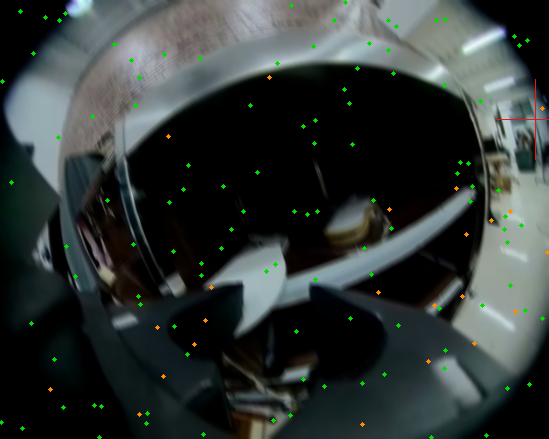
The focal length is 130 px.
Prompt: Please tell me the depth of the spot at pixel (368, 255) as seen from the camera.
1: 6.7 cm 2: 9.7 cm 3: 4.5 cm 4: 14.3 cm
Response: 4

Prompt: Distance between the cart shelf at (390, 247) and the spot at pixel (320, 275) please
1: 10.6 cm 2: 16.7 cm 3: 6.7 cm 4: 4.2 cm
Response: 1

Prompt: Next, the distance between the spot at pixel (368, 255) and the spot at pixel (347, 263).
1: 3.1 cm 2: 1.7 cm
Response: 1

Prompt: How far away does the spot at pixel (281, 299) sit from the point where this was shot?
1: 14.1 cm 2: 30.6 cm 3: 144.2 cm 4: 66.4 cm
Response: 1

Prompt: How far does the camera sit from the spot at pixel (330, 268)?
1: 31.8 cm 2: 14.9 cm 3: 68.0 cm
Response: 2

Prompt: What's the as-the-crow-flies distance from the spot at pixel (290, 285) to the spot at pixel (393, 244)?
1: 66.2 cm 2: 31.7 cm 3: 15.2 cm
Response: 3

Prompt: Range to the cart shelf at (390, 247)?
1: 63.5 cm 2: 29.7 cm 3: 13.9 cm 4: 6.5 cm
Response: 3

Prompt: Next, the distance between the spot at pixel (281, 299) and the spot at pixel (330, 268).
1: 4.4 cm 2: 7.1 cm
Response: 2

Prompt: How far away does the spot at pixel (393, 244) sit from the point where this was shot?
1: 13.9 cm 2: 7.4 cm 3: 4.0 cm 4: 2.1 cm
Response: 1

